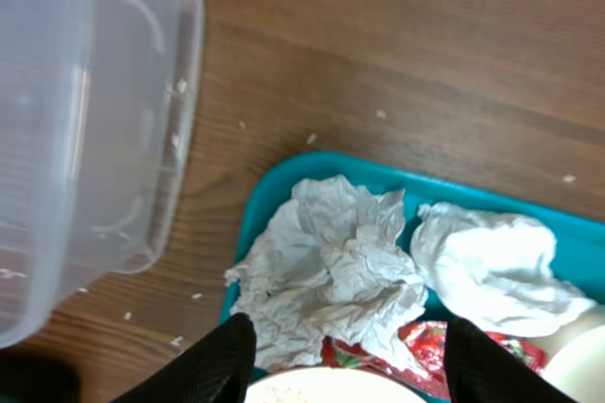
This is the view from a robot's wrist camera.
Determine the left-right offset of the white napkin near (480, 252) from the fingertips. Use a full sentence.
Relative to the jaws, the side-to-side position of the white napkin near (480, 252) is 0.072 meters right.
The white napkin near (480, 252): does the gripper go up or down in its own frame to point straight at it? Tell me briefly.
Go down.
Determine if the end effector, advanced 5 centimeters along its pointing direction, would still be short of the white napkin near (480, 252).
yep
